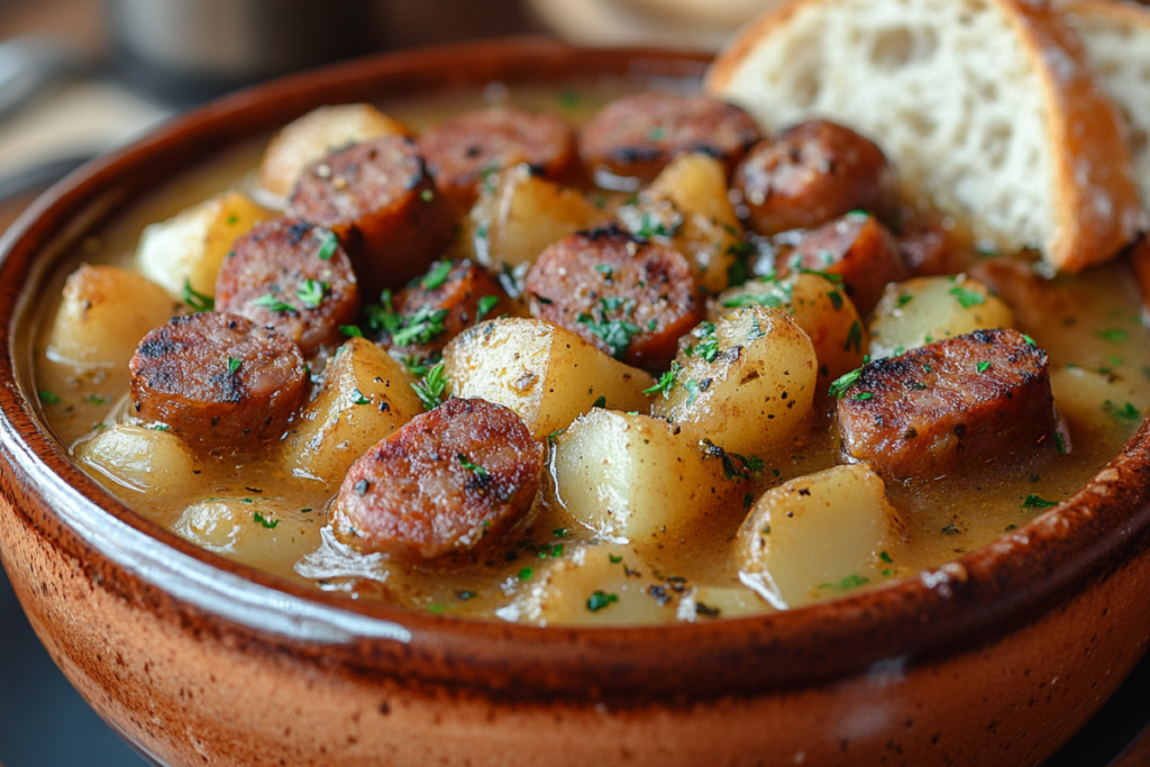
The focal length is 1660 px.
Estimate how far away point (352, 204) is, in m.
0.303
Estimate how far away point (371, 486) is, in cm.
25.0
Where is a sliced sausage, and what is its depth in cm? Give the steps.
Location: (949, 405)
Opposite edges: (841, 429), (1048, 383)
Size in the image = sqrt((1048 - 841)^2 + (429 - 383)^2) = 212 px
True size ≈ 3.4 cm
Depth = focal length * true size / size in the image = 1660 * 3.4 / 212 = 26.6 cm
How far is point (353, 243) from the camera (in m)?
0.297
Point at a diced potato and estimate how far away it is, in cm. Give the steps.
Location: (539, 372)
Opposite edges: (443, 353), (645, 396)
Size in the image = sqrt((645 - 443)^2 + (396 - 353)^2) = 207 px
True size ≈ 3.4 cm
Depth = focal length * true size / size in the image = 1660 * 3.4 / 207 = 27.3 cm
